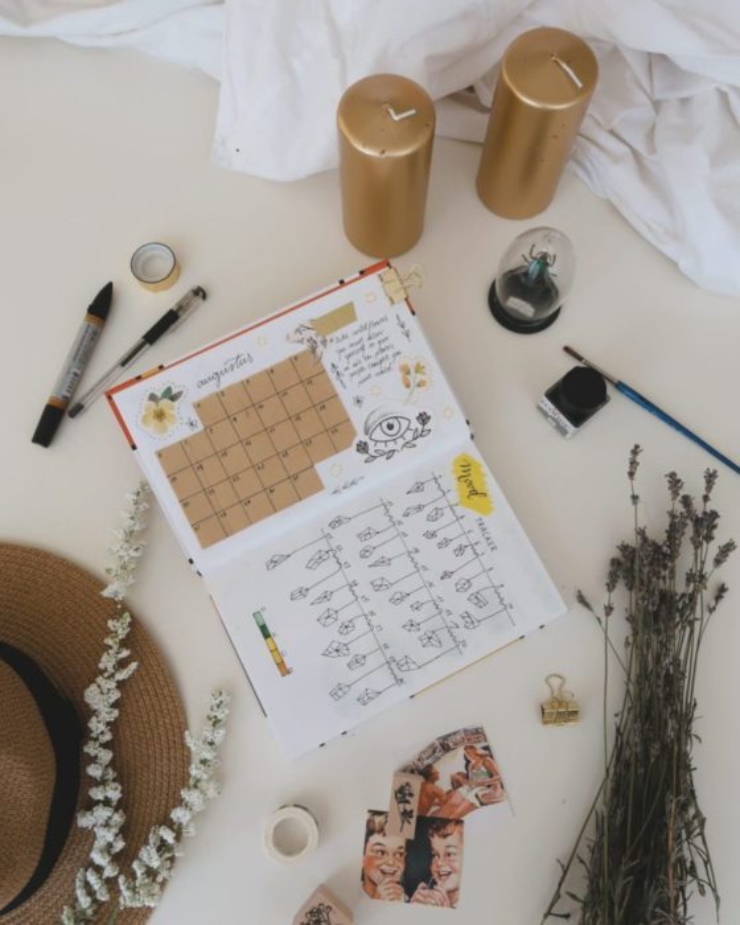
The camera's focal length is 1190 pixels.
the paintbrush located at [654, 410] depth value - 86.0 centimetres.
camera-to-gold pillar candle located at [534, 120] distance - 79.8 centimetres.
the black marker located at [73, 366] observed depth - 86.6 centimetres.
